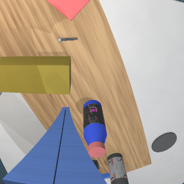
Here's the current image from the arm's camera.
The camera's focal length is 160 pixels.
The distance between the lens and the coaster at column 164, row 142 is 472 mm.
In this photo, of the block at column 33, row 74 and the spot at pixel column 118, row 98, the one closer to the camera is the block at column 33, row 74.
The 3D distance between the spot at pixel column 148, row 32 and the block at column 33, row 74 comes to 241 mm.
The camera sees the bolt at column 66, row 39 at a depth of 292 mm.
